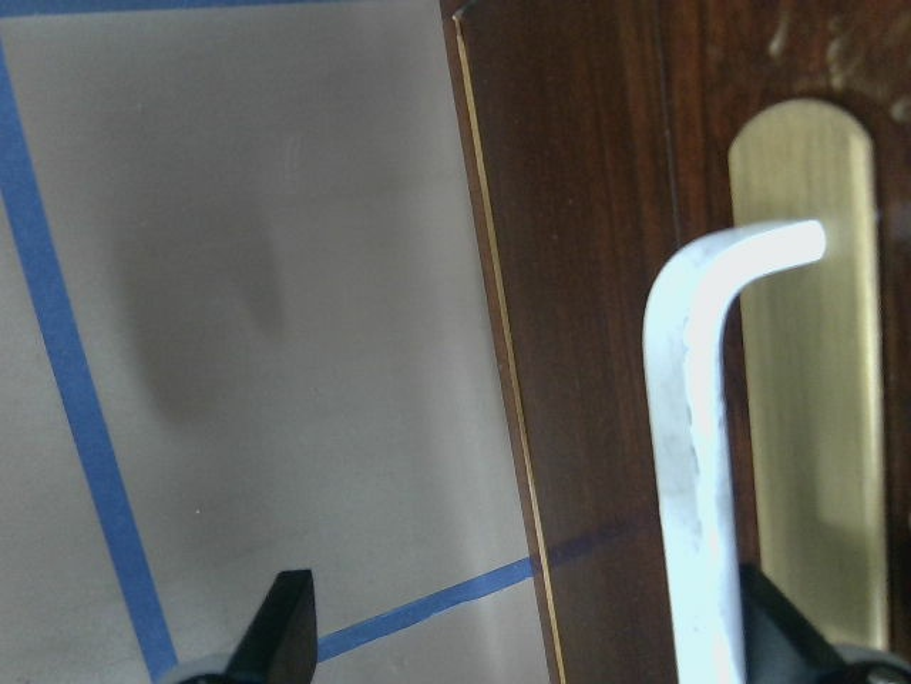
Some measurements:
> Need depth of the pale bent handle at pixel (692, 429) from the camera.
around 0.113 m
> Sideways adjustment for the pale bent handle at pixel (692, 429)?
0.028 m right
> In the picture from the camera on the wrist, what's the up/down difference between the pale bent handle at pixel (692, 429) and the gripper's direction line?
0.048 m up
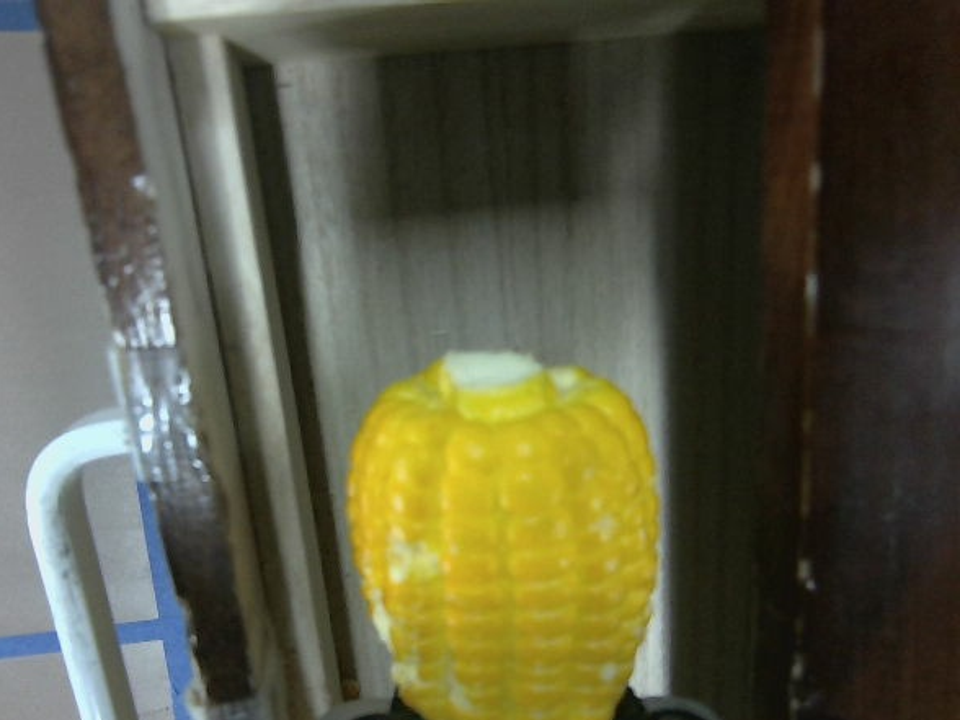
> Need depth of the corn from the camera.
around 0.102 m
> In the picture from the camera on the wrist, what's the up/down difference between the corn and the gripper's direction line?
0.042 m up
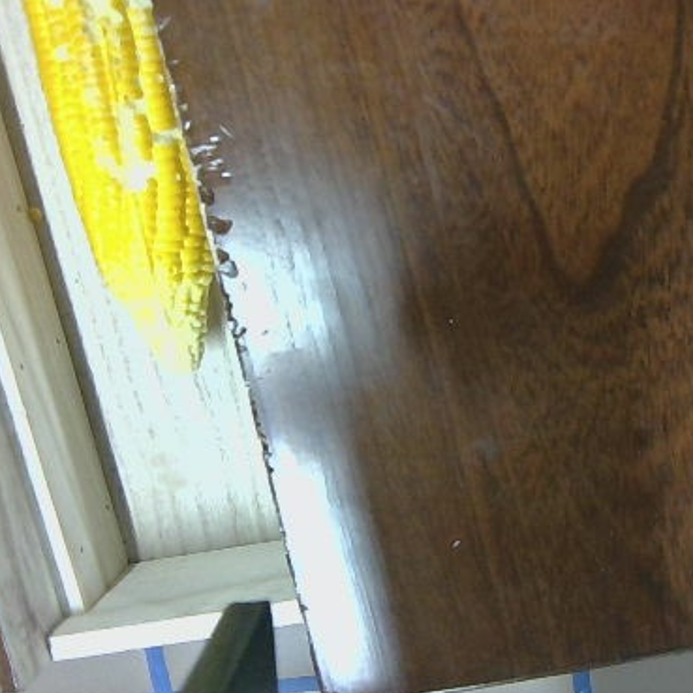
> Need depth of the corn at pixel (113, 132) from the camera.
around 0.275 m
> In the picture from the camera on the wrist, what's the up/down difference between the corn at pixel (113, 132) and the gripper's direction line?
0.098 m up
